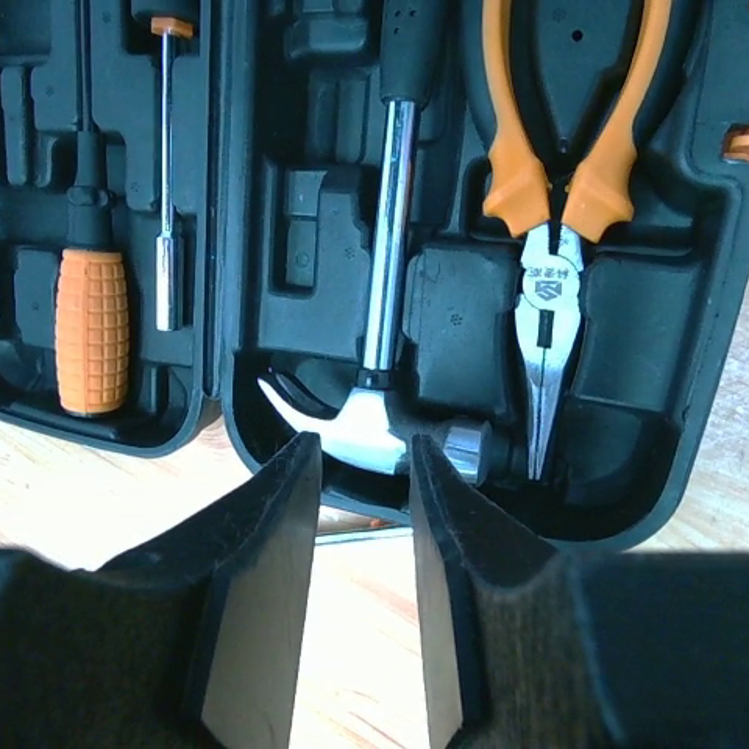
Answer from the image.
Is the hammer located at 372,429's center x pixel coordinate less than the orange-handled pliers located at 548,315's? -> Yes.
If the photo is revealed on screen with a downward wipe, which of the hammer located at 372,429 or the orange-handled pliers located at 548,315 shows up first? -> The orange-handled pliers.
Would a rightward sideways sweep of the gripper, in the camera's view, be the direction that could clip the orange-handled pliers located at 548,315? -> Yes.
